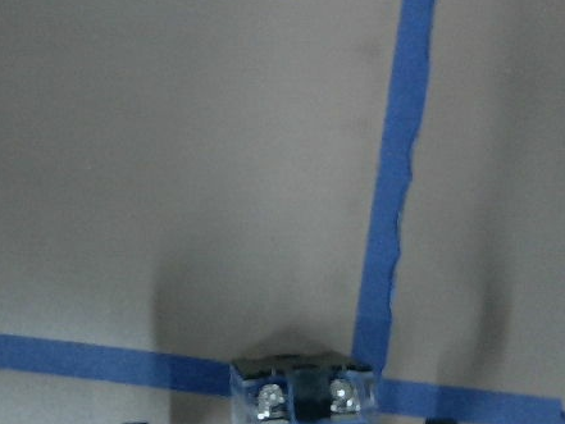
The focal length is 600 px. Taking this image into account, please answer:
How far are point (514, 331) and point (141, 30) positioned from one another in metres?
0.129

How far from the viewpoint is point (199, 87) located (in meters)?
0.158

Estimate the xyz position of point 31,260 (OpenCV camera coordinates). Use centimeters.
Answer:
(-6.9, 1.3, 15.9)

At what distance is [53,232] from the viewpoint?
0.520 feet

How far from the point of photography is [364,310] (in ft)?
0.536

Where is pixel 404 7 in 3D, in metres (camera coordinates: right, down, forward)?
(0.031, -0.053, 0.159)

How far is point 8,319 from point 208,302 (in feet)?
0.183

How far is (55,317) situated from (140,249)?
0.100ft

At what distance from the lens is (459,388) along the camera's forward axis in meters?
0.166

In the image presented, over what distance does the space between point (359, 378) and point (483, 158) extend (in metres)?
0.068

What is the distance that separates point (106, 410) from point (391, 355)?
8.0 cm

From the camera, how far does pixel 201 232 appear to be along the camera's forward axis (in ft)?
0.526

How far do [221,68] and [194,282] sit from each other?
5.8 cm

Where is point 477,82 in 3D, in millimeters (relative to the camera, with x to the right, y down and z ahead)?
(51, -34, 161)

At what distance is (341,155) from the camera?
0.161 m

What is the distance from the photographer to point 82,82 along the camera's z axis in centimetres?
15.7

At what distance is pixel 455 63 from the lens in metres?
0.161

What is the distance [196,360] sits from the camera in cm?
16.2
